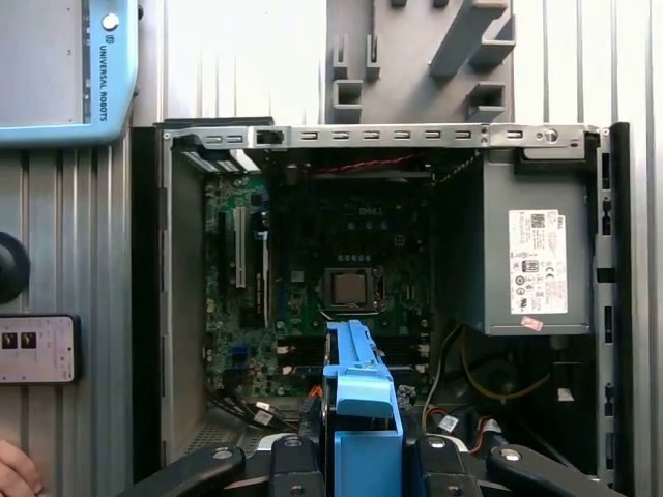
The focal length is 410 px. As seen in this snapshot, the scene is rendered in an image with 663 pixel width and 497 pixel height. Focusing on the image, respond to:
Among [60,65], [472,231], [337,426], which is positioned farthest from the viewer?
[60,65]

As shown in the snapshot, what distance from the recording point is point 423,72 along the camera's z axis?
1.501ft

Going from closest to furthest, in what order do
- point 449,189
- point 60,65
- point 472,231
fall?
point 472,231
point 449,189
point 60,65

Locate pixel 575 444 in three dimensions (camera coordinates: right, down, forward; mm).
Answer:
(198, 155, 328)

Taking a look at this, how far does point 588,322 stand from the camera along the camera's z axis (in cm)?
30.3

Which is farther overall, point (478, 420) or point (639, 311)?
point (639, 311)

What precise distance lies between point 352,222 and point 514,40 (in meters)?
0.251

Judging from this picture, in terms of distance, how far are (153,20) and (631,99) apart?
1.821ft

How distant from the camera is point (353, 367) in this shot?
0.519ft

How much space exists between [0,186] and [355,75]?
42.3 centimetres

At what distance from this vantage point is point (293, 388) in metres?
0.441

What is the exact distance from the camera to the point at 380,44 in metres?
0.458

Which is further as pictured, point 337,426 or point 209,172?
point 209,172

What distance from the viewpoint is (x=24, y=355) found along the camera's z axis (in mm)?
449

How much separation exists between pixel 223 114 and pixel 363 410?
16.44 inches

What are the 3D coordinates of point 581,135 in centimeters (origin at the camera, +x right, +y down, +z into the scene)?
(18.0, -8.5, 29.2)

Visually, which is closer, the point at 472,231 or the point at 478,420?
the point at 472,231

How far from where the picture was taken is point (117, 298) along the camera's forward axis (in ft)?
1.509

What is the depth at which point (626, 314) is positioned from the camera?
29.1cm

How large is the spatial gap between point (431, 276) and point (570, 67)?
0.952 ft

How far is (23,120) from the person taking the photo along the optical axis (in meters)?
0.437

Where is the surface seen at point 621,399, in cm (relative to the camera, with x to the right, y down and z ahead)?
(20.8, 10.5, 29.2)

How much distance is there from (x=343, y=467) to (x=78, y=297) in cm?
44.6
